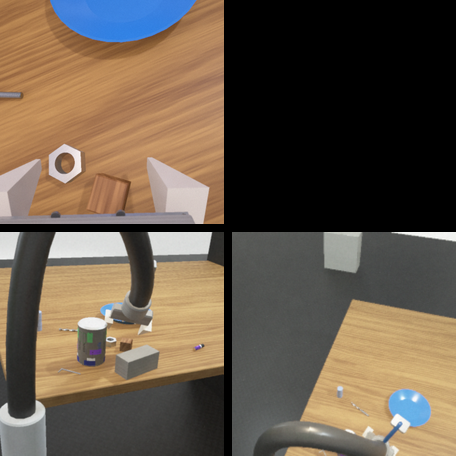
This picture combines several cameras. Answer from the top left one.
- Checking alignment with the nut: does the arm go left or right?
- left
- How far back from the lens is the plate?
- 265 mm
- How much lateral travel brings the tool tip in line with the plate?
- right 31 mm
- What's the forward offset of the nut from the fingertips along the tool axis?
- 37 mm
